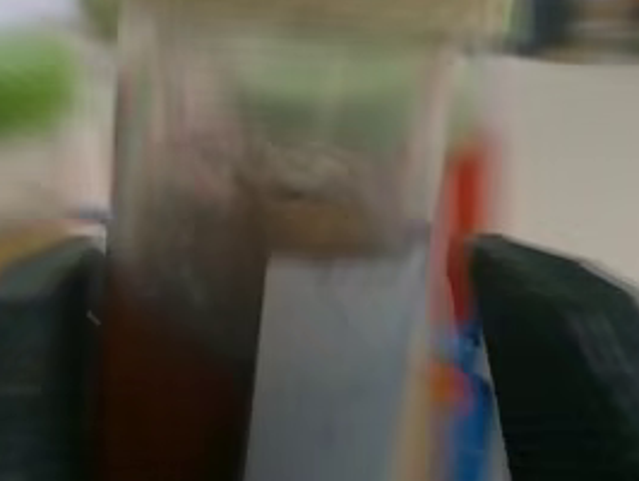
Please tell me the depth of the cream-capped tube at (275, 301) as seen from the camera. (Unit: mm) 83 millimeters from the camera.
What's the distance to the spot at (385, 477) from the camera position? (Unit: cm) 9.1 centimeters from the camera.
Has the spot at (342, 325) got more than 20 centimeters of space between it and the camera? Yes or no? no
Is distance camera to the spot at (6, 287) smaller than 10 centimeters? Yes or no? yes
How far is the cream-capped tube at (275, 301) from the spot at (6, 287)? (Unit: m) Somewhere around 0.025 meters.
